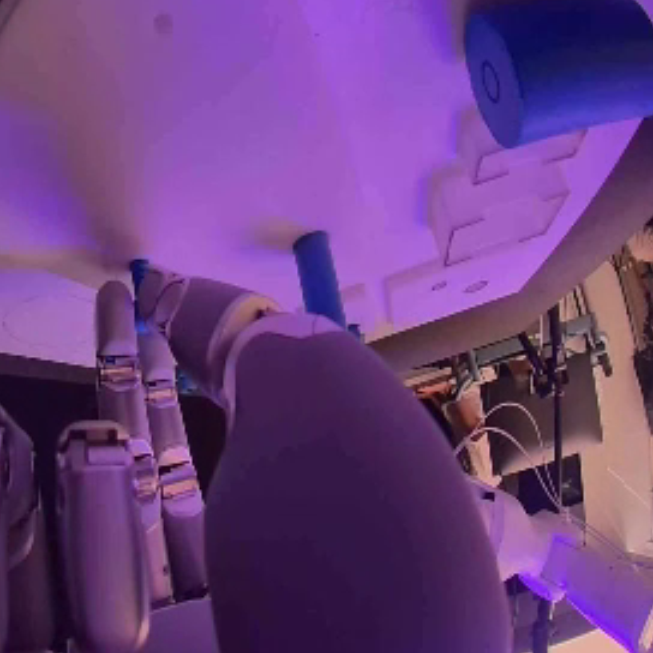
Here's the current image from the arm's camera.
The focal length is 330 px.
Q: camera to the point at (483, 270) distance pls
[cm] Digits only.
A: 25.3
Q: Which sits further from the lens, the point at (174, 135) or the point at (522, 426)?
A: point at (522, 426)
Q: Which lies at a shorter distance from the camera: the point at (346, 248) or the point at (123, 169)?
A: point at (123, 169)
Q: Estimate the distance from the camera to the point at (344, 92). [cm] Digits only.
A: 9.9
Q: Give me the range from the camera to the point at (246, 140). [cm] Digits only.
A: 10.3
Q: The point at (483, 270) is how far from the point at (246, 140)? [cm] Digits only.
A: 21.3
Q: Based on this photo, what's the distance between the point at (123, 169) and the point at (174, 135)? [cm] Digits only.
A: 2.0
